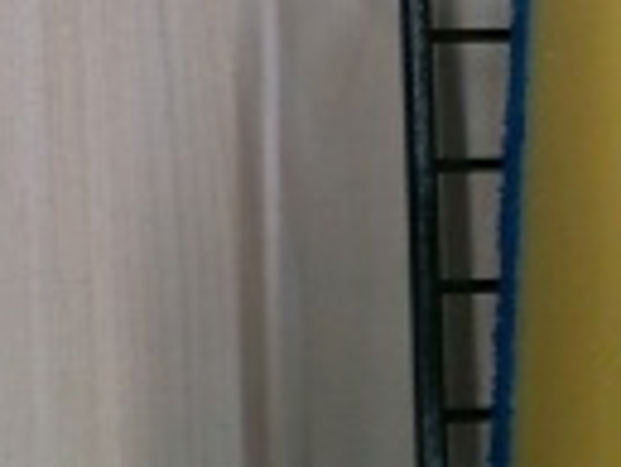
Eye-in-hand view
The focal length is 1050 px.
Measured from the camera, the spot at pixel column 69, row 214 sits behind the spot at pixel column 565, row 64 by 4.2 cm.
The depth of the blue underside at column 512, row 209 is 14.8 cm.
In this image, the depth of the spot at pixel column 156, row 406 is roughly 18.1 cm.
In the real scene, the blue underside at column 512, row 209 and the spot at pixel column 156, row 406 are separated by 7.1 cm, point to point.
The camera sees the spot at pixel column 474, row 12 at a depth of 18.7 cm.
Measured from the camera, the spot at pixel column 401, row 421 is 18.9 cm away.
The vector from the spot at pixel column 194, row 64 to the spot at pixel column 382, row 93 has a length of 3.3 cm.
